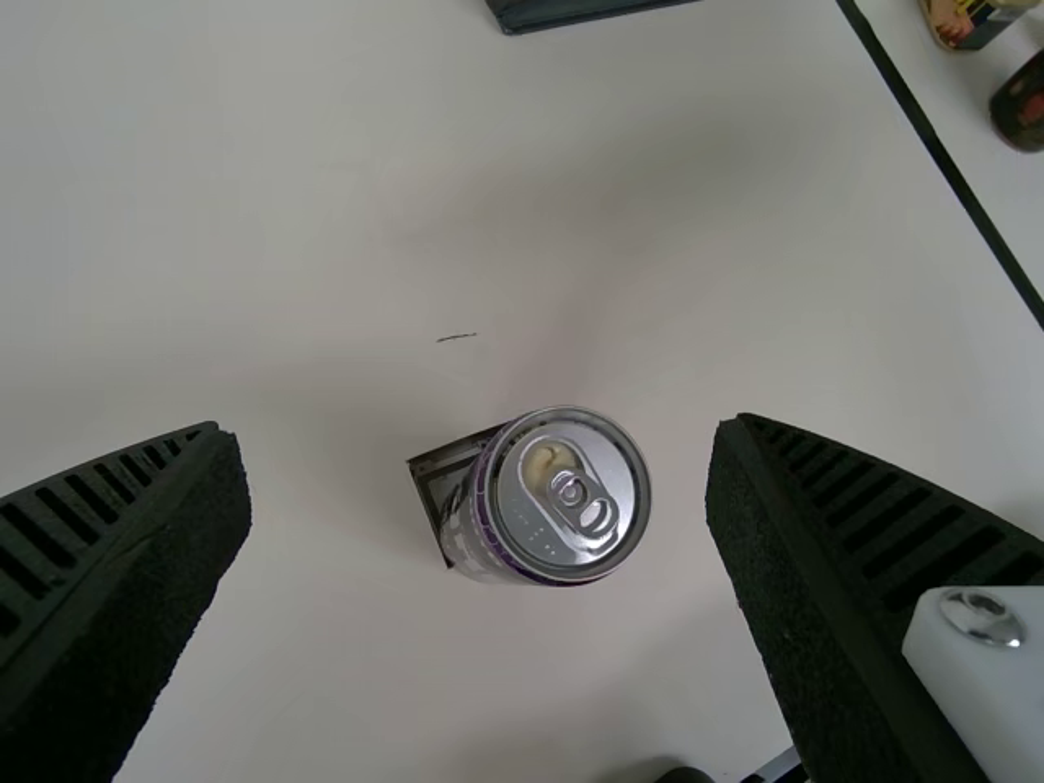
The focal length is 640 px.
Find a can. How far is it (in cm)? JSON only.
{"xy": [548, 509], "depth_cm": 19.9}
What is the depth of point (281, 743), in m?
0.291
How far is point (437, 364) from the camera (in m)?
0.356
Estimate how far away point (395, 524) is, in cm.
32.8
